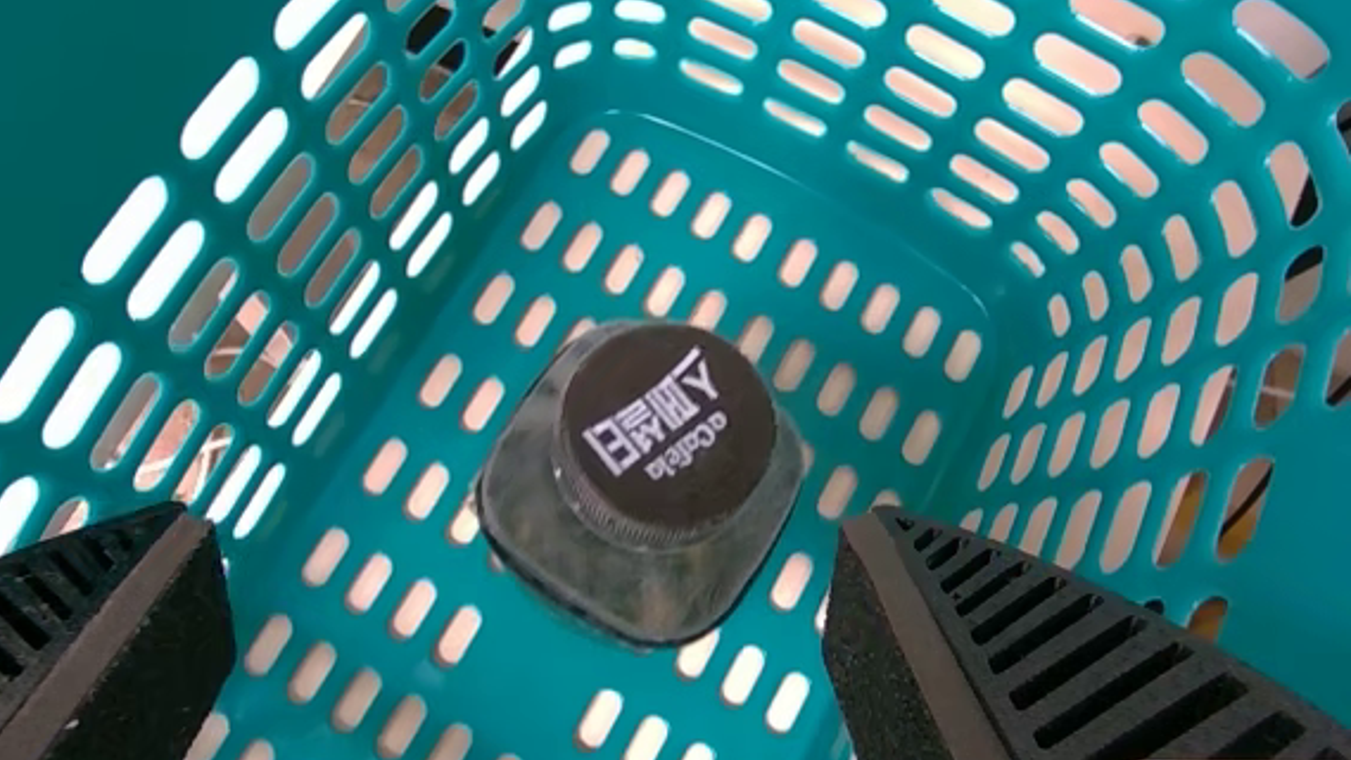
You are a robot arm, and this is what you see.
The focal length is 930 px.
Of the black cap and the teal basket, the more remote from the camera is the teal basket.
The black cap is approximately 4 cm in width.
